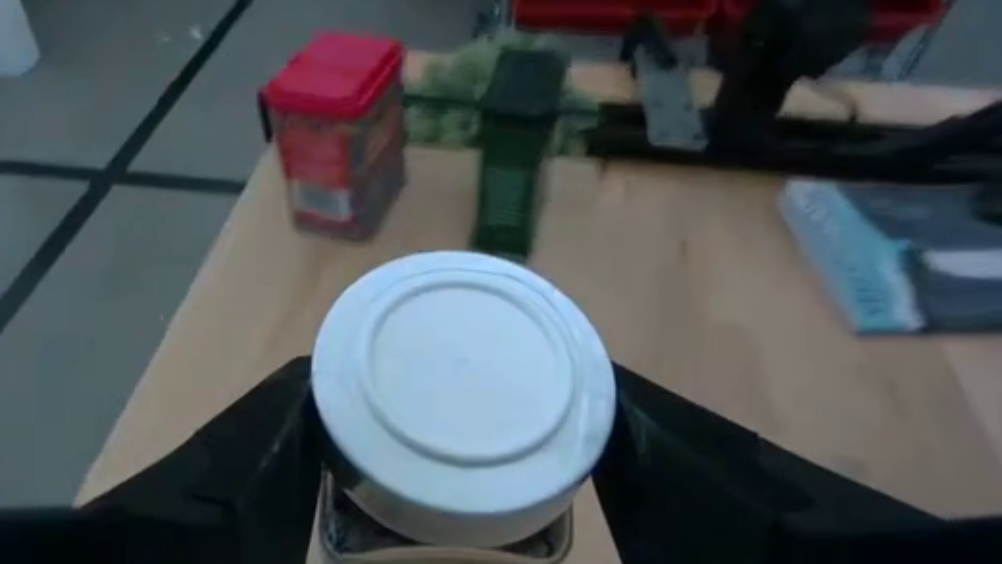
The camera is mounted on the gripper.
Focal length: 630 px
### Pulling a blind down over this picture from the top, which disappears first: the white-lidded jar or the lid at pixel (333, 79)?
the lid

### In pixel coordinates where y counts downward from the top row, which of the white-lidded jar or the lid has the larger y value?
the white-lidded jar

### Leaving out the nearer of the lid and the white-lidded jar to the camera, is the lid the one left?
yes

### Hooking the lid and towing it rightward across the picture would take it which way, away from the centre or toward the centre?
toward the centre

